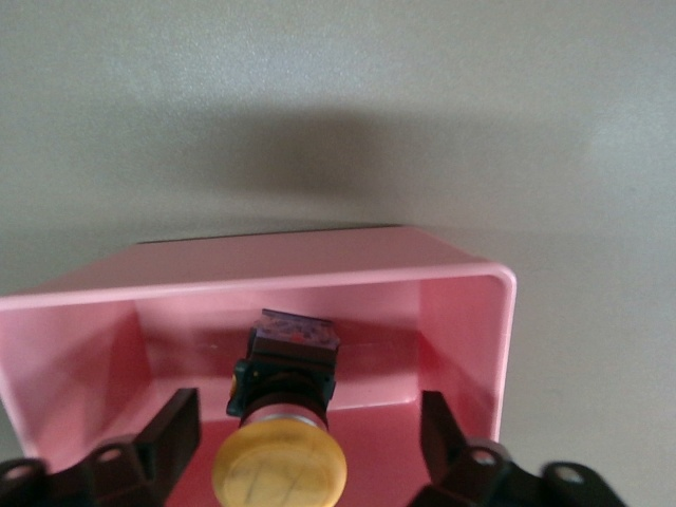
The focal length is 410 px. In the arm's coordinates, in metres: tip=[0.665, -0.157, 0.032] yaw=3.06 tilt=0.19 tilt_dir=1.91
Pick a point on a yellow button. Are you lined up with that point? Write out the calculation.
Yellow button: at (280, 469)
Spot straight below the gripper: (311, 358)
Gap right in the image: about -0.010 m
Gap up in the image: about 0.015 m (measured in the arm's xy plane; from this camera angle, the point appears below the landing spot)
Image right, in the arm's axes = (cos(yaw), sin(yaw)) = (cos(3.06), sin(3.06)) = (-0.997, 0.082)
Image up, in the arm's axes = (-sin(yaw), cos(yaw)) = (-0.082, -0.997)
Move = gap right * image right + gap up * image up = -0.010 * (-0.997, 0.082) + 0.015 * (-0.082, -0.997) = (0.009, -0.016) m
New position = tip + move = (0.665, -0.157) + (0.009, -0.016) = (0.674, -0.173) m
Distance to move = sqrt(0.009^2 + (-0.016)^2) = 0.018 m
Lined up (within 0.02 m)? 0.018 < 0.02, so yes
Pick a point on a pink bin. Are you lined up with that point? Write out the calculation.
Pink bin: at (317, 274)
Spot straight below the gripper: (311, 358)
Gap right in the image: about 0.002 m
Gap up in the image: about 0.067 m
Image right, in the arm's axes = (cos(yaw), sin(yaw)) = (cos(3.06), sin(3.06)) = (-0.997, 0.082)
Image up, in the arm's axes = (-sin(yaw), cos(yaw)) = (-0.082, -0.997)
Move = gap right * image right + gap up * image up = 0.002 * (-0.997, 0.082) + 0.067 * (-0.082, -0.997) = (-0.007, -0.067) m
New position = tip + move = (0.665, -0.157) + (-0.007, -0.067) = (0.658, -0.224) m
Distance to move = sqrt((-0.007)^2 + (-0.067)^2) = 0.067 m
Lined up (within 0.02 m)? 0.067 >= 0.02, so no
